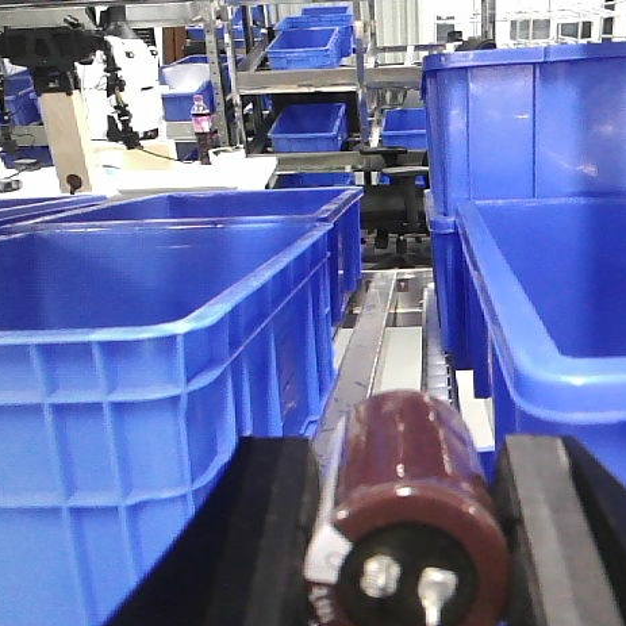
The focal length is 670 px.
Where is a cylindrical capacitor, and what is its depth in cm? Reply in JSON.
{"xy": [406, 561], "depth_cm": 9.3}
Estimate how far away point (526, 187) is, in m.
0.69
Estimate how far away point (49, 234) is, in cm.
69.2
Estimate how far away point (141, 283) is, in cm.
70.3
